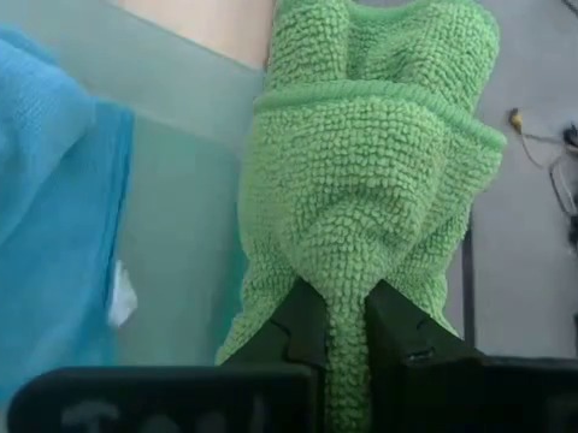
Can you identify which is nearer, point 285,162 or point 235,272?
point 285,162

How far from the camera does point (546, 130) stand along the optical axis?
2.253m

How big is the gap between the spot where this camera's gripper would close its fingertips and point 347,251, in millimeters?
23

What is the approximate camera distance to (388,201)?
0.300ft

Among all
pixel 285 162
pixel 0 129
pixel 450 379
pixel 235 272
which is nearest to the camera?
pixel 450 379

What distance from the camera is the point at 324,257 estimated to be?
8.9 cm

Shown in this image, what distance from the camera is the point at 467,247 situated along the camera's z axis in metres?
1.679

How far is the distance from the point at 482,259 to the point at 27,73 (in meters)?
1.842

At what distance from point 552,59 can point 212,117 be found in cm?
300.1

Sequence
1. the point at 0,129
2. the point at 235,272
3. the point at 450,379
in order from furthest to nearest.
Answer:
the point at 235,272
the point at 0,129
the point at 450,379

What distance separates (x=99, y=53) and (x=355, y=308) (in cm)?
23.5

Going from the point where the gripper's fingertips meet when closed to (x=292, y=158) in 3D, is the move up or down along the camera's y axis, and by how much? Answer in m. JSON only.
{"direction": "up", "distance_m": 0.034}

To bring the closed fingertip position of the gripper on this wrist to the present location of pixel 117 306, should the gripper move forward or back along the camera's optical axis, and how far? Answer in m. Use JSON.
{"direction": "forward", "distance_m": 0.084}

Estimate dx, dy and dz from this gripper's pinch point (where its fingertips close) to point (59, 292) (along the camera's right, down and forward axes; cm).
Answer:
(-11.3, 1.5, 6.3)

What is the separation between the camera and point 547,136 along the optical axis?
7.363ft

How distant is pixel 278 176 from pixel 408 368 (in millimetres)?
58

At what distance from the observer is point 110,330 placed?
18.8 centimetres

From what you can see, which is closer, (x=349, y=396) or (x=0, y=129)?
(x=349, y=396)

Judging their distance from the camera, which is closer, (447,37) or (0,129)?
(447,37)

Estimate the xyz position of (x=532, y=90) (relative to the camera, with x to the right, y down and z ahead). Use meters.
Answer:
(1.443, -0.745, 2.281)

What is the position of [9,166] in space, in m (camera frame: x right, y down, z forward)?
(-0.111, -0.020, 0.155)

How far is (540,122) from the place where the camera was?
2241 millimetres

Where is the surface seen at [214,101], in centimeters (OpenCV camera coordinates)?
(-5.1, -8.0, 27.2)

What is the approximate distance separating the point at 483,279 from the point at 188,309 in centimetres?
173.6

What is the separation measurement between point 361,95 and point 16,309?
0.536ft

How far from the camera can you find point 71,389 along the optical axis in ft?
0.116

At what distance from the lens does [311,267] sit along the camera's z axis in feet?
0.300
